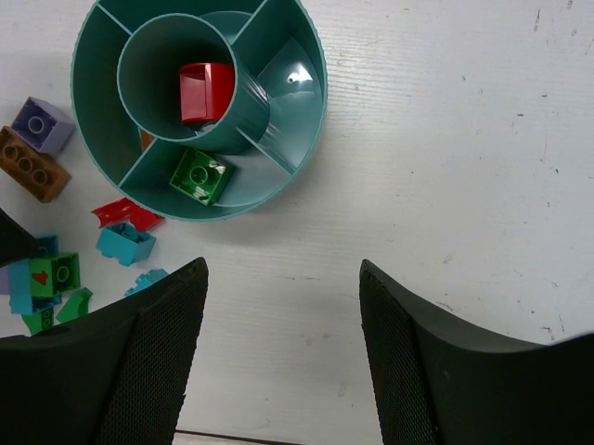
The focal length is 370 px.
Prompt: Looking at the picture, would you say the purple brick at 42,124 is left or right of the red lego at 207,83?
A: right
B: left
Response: B

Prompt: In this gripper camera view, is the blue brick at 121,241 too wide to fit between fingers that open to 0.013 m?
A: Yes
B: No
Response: A

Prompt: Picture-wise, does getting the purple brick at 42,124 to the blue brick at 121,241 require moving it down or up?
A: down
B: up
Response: A

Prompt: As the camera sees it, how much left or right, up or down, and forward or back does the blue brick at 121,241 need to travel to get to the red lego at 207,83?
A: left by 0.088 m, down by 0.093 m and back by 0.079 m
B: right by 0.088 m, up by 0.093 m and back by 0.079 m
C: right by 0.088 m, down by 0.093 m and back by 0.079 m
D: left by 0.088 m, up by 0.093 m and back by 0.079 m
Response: B

